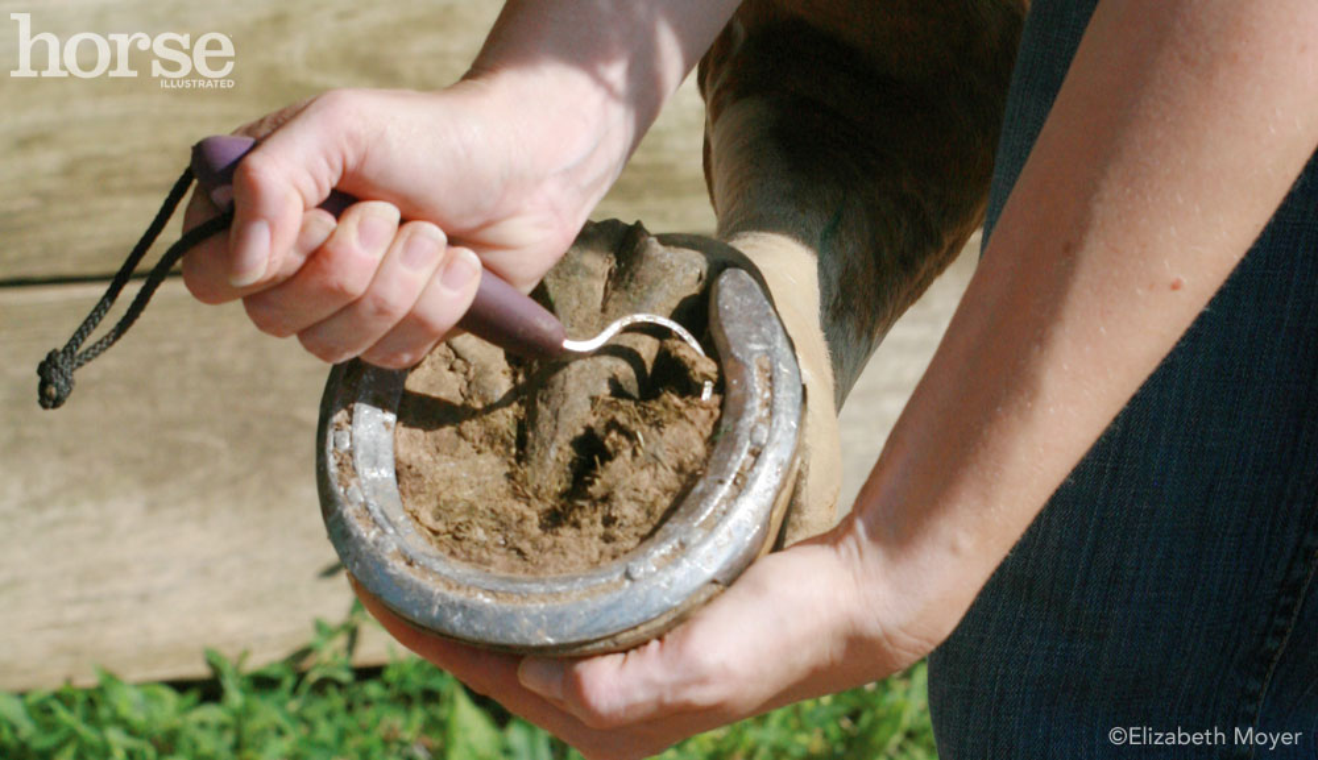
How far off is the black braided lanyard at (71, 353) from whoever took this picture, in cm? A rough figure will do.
Depth: 53 centimetres.
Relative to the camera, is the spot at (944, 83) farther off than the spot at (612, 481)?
Yes
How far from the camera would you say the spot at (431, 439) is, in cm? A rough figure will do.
It's about 56 centimetres away.
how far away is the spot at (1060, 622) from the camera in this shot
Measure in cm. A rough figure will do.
Close to 59 centimetres.
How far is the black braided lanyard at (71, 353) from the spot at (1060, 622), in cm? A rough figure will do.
They're about 30 centimetres apart.
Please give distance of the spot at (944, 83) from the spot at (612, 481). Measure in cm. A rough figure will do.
My estimate is 21 centimetres.
